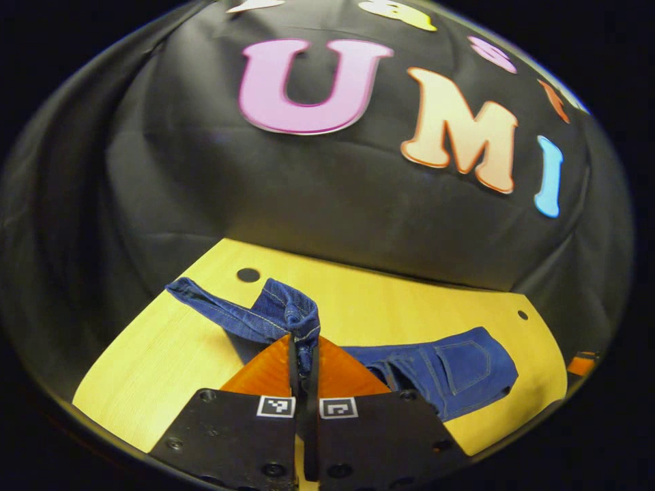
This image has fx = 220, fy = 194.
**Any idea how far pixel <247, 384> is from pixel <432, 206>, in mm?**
approx. 478 mm

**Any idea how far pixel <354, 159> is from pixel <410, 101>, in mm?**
approx. 186 mm

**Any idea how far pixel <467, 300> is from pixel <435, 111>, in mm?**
approx. 550 mm

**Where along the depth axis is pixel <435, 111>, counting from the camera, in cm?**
approx. 31 cm

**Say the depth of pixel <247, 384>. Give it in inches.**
approx. 3 in

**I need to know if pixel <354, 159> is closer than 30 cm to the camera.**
no

